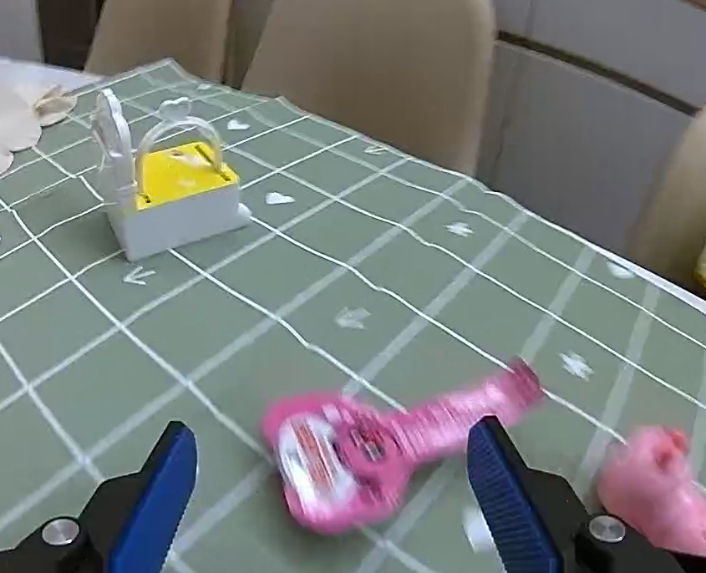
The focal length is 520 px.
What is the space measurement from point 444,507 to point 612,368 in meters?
0.119

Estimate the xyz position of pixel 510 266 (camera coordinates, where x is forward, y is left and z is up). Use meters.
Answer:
(0.275, -0.088, 0.011)

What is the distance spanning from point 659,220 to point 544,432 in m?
0.270

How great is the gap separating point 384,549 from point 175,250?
0.177 meters

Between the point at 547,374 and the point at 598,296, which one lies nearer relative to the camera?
the point at 547,374

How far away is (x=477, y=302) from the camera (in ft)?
0.816

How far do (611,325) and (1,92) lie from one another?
0.473 meters

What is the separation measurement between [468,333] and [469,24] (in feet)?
2.201

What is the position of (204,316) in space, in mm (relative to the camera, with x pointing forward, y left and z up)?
(218, 65, -13)

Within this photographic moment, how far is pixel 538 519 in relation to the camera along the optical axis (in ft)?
0.246

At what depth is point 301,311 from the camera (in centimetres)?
22.8

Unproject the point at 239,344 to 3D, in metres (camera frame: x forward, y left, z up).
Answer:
(0.209, 0.047, -0.024)

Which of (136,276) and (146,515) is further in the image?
(136,276)

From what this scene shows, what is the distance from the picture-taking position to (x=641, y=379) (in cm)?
22.2

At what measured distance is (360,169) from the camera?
336 mm

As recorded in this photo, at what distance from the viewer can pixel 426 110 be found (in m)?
0.794

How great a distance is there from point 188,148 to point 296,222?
0.077 meters

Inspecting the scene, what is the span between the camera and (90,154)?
1.051ft

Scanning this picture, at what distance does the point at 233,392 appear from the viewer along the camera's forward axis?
19.0 centimetres

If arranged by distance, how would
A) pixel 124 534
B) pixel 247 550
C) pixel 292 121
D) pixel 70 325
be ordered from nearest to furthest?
pixel 124 534
pixel 247 550
pixel 70 325
pixel 292 121

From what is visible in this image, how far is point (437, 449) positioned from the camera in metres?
0.166

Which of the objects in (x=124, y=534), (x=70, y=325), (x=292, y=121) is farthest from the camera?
(x=292, y=121)

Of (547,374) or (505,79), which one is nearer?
(547,374)
